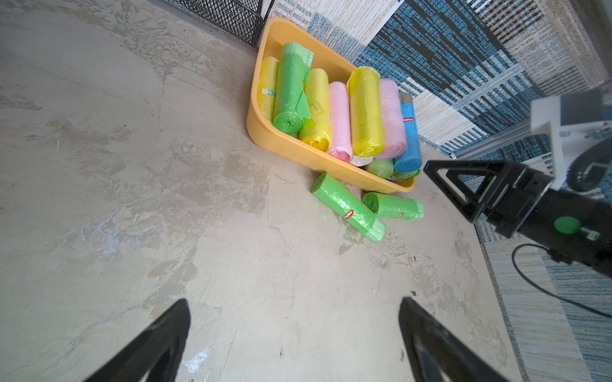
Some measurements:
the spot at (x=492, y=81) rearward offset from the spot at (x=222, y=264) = 25 centimetres
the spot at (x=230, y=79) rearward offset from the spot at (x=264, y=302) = 10 centimetres
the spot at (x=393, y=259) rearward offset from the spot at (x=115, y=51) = 13 centimetres
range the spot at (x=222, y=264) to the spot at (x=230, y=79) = 28 centimetres
